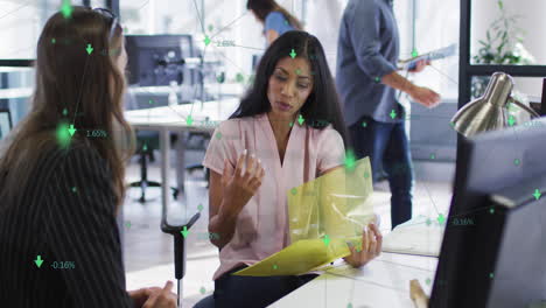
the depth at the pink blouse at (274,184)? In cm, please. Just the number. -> 247.1
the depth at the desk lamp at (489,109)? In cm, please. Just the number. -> 209.9
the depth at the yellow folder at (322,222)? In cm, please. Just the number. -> 237.8
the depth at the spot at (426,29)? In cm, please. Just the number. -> 271.6
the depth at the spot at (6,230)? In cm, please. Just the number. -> 197.4
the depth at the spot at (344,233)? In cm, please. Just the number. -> 234.8
